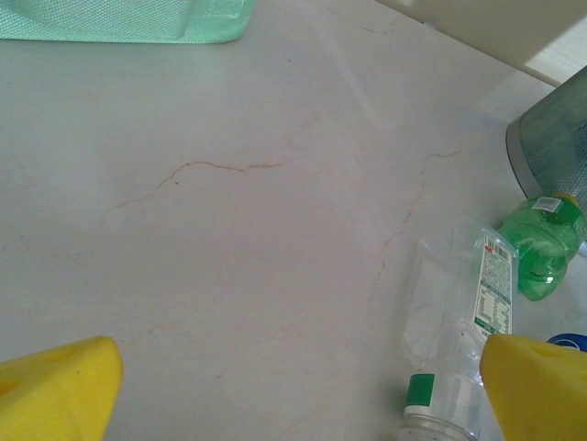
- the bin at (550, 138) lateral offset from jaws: 28 centimetres right
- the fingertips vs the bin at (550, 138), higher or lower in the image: lower
